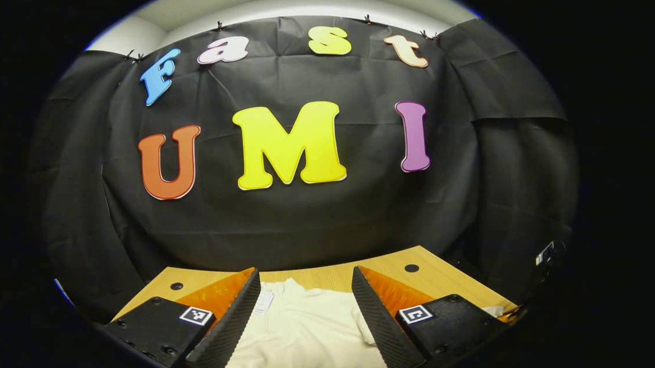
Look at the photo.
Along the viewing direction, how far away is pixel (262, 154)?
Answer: 22.0 in
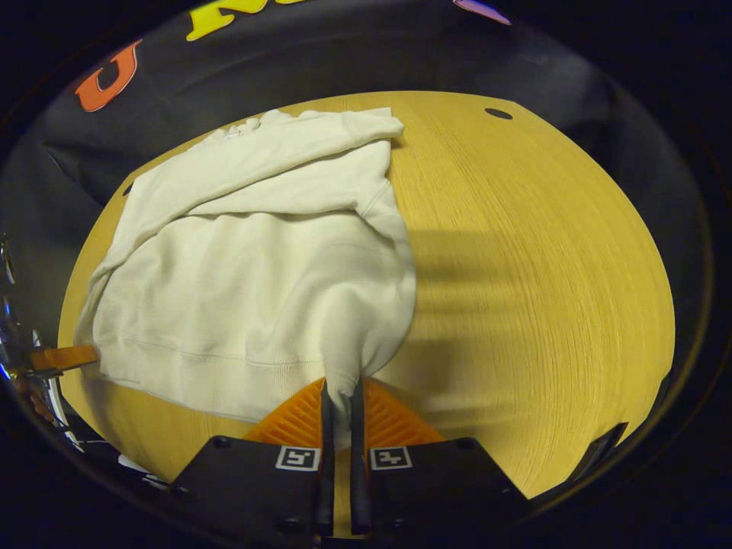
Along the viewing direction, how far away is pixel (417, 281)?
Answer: 7.0 in
